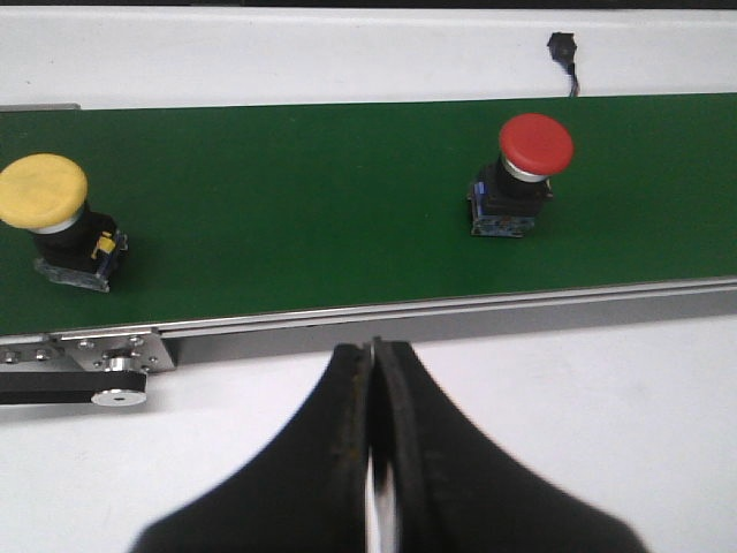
The distance from the camera to the red button at <536, 143> is 29 centimeters.
The nearer to the camera, of the green conveyor belt at <280, 207> and the yellow button at <42, 184>, is the yellow button.
The real width of the red button at <536, 143> is roughly 4 centimeters.
